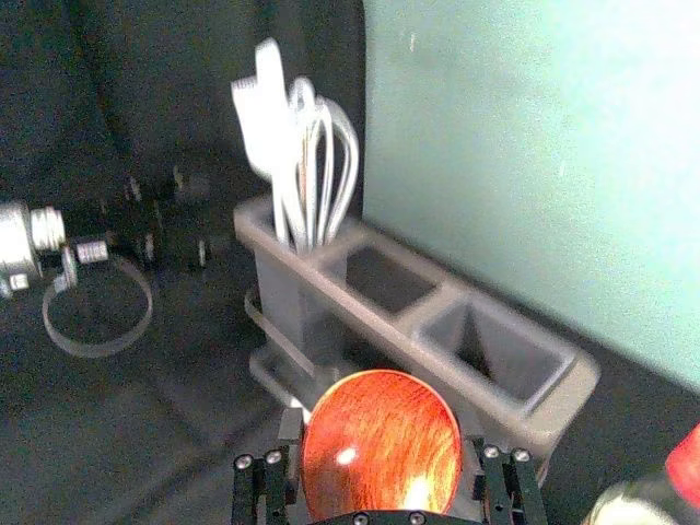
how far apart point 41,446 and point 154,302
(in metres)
approx 0.167m
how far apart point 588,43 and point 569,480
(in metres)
approx 0.567m
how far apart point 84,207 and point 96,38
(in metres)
approx 0.436m
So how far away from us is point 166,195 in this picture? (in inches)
Approximately 16.2in.
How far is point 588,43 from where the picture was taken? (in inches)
Close to 23.3in.
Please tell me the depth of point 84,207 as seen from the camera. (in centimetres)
37.1cm, roughly.
